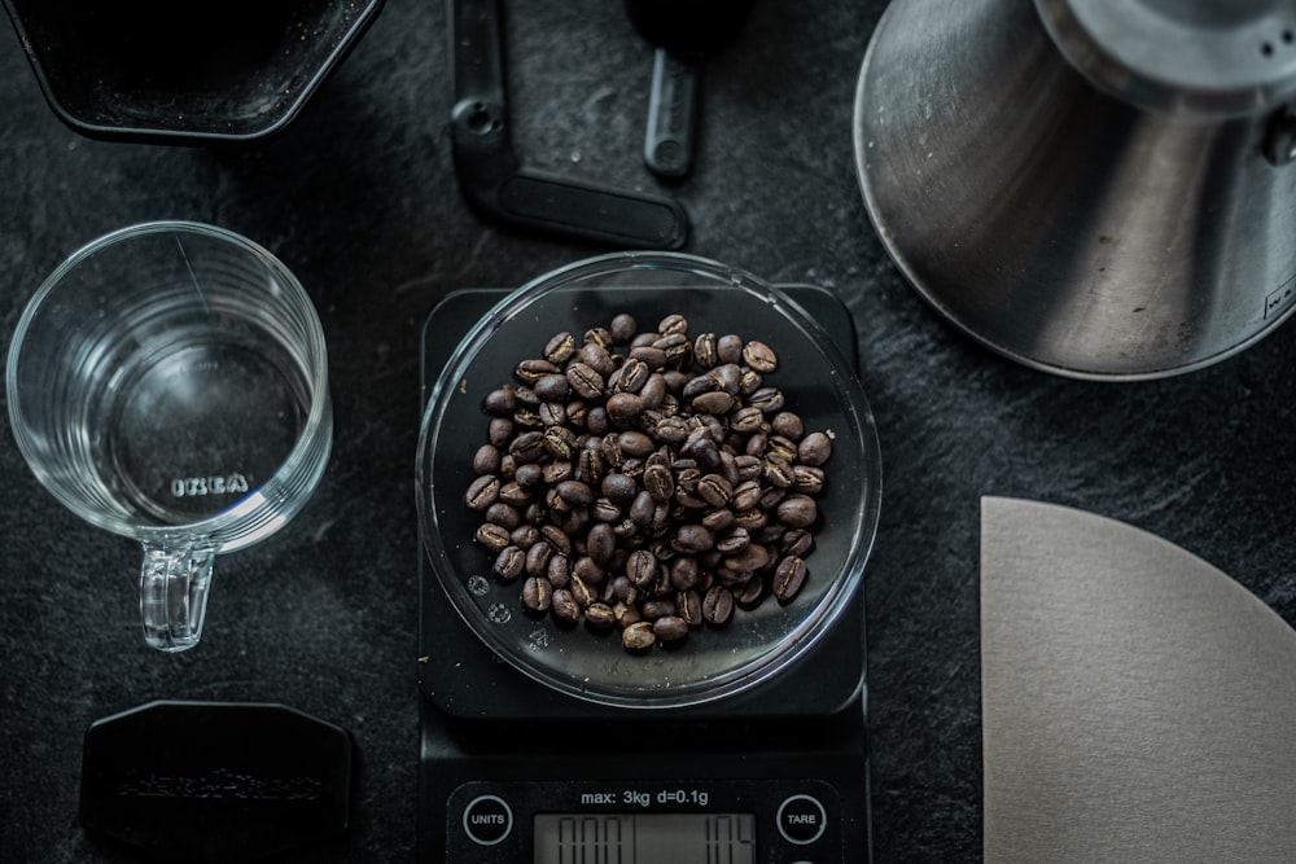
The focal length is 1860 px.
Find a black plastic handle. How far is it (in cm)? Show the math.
Location: (671, 115)
Edge pixels: (668, 179), (674, 53)
Apparent size = √((674 - 668)² + (179 - 53)²) = 126 px
Real size ≈ 4.0 cm
Distance from the camera = focal length · real size / apparent size = 1860 · 4.0 / 126 = 59.0 cm
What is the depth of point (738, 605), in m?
0.537
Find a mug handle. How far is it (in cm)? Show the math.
Location: (174, 595)
Edge pixels: (167, 650), (180, 545)
Apparent size = √((180 - 167)² + (650 - 545)²) = 106 px
Real size ≈ 3.0 cm
Distance from the camera = focal length · real size / apparent size = 1860 · 3.0 / 106 = 52.6 cm
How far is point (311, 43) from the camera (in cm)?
55.1
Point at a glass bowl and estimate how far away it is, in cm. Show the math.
Location: (704, 645)
Edge pixels: (560, 268), (739, 692)
Apparent size = √((739 - 560)² + (692 - 268)²) = 460 px
Real size ≈ 13.5 cm
Distance from the camera = focal length · real size / apparent size = 1860 · 13.5 / 460 = 54.6 cm
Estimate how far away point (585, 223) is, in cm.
58.4
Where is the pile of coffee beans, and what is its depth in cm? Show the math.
Location: (648, 479)
Edge pixels: (474, 466), (819, 492)
Apparent size = √((819 - 474)² + (492 - 466)²) = 346 px
Real size ≈ 10.0 cm
Distance from the camera = focal length · real size / apparent size = 1860 · 10.0 / 346 = 53.8 cm
